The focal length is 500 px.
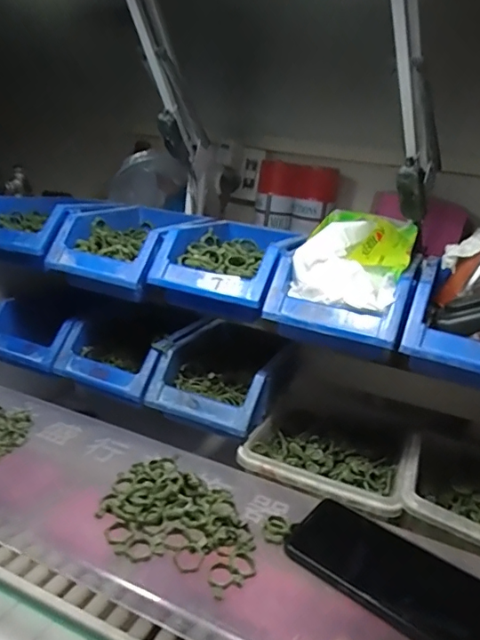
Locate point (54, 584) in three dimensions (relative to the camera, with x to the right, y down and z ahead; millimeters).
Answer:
(-171, 244, 459)

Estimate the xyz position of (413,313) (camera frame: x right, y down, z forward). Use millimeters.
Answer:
(150, -6, 431)

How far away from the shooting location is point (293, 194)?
81.1cm

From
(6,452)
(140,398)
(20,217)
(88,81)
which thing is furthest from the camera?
(88,81)

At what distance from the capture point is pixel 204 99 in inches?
28.91

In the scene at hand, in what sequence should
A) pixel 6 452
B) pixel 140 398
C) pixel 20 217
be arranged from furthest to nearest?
pixel 20 217 > pixel 140 398 > pixel 6 452

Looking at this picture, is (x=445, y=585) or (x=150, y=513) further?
(x=445, y=585)

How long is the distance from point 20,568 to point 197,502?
0.664ft

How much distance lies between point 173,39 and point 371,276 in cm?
39.5

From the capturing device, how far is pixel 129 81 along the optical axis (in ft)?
2.807

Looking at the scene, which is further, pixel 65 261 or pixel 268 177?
pixel 268 177

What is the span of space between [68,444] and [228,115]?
0.546m

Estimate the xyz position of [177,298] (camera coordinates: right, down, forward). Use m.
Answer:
(-0.065, -0.022, 0.512)

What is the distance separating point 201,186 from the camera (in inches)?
27.43

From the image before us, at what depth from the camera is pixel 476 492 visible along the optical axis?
505 mm

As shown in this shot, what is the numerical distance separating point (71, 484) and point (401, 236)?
0.442 metres

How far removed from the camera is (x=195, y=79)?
2.278 feet

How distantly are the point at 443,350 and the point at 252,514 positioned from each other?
217 millimetres

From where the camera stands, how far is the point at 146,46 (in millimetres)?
543

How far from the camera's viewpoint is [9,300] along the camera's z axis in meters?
0.650

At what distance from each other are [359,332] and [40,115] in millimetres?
629

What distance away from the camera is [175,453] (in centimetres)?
49.9
